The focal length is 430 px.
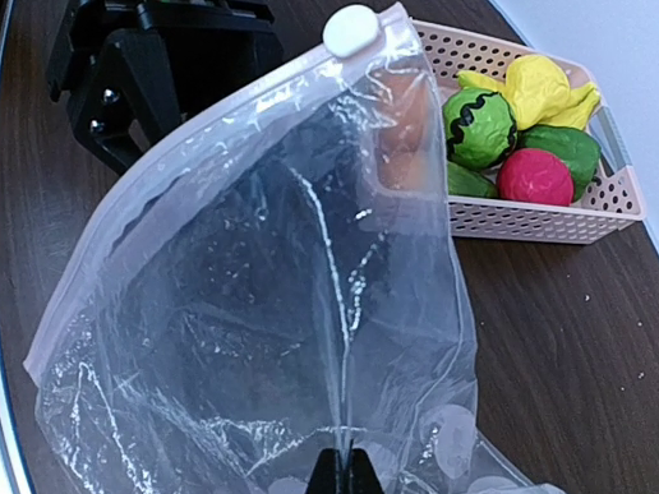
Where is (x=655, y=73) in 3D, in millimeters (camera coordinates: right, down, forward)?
(401, -212, 397)

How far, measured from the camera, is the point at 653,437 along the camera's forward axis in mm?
344

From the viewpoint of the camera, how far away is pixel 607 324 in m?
0.387

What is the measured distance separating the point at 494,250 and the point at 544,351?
0.357 feet

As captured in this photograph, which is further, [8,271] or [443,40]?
[443,40]

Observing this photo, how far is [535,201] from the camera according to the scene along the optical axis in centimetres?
34.9

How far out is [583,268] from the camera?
1.338ft

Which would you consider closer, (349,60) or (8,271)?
(349,60)

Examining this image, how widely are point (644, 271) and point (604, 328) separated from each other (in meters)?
0.114

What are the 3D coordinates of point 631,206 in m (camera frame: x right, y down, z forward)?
(0.307, -0.040, 0.365)

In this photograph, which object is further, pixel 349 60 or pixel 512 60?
pixel 512 60

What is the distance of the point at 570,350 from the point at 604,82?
36.7cm

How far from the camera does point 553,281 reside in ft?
1.295

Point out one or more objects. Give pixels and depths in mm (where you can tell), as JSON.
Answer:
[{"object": "green pepper", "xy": [560, 144], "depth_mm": 387}, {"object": "pink basket", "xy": [540, 221], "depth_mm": 355}, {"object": "red-pink fruit", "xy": [534, 176], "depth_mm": 353}, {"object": "striped green ball", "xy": [480, 128], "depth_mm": 359}, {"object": "zip-top bag", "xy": [245, 315]}, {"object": "zipper", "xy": [183, 149]}]

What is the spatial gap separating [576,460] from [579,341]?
11.8 cm

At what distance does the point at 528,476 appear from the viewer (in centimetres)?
31.5

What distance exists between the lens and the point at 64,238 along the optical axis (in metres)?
0.327

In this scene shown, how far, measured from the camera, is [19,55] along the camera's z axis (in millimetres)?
392
